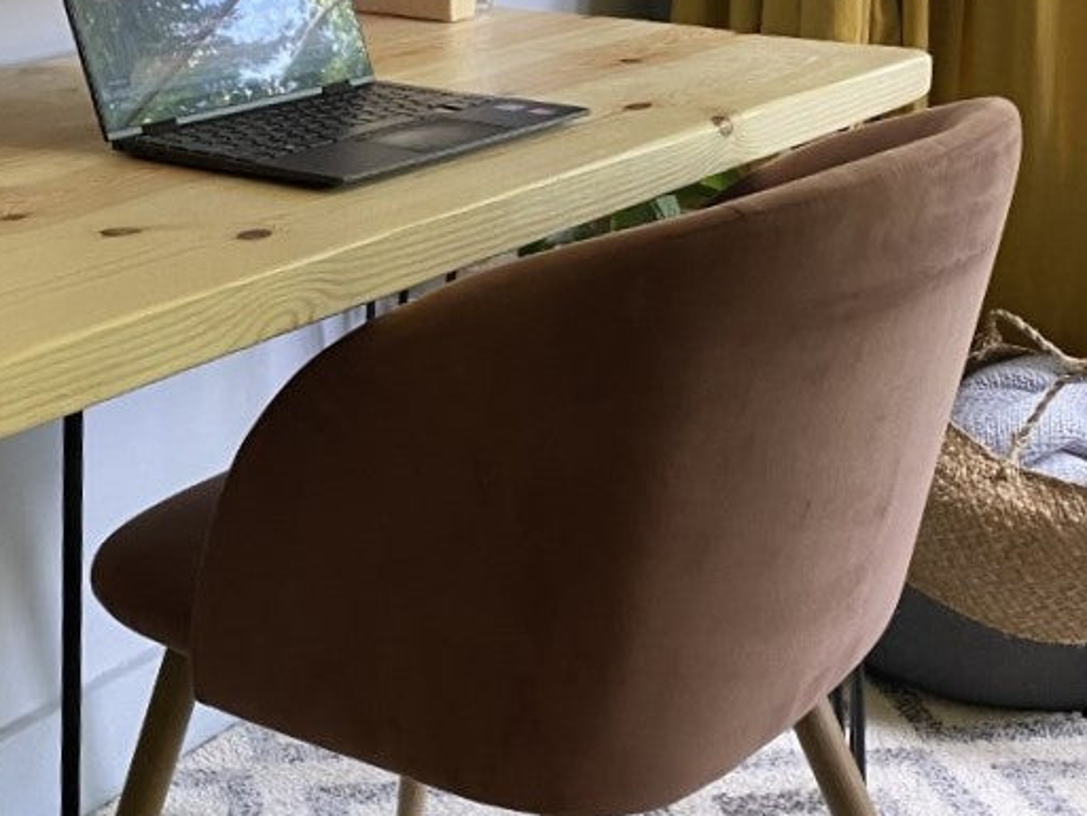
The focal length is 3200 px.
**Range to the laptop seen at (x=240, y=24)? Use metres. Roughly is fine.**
Approximately 2.23 metres.

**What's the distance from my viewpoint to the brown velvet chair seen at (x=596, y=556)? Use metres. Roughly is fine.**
Depth: 1.94 metres.

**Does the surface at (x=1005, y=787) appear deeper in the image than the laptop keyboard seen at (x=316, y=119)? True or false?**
True.

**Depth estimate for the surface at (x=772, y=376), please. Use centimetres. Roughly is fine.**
I'd estimate 192 centimetres.

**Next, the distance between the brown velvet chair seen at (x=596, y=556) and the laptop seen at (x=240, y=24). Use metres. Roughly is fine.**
That's roughly 0.52 metres.

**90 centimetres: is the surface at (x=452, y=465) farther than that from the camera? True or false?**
True.

